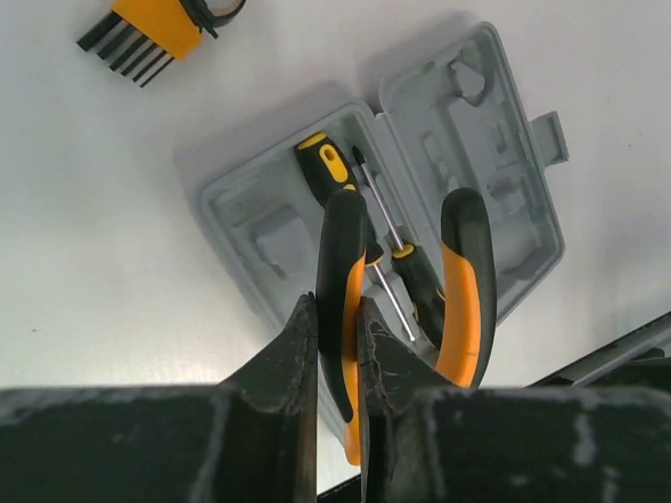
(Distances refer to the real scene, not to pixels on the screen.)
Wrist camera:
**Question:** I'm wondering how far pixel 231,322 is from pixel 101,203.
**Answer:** Roughly 9.2 cm.

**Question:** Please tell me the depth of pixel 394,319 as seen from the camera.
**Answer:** It's about 29.3 cm away.

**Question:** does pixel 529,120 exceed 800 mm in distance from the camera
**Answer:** No.

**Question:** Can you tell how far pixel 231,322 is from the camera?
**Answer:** About 25.3 cm from the camera.

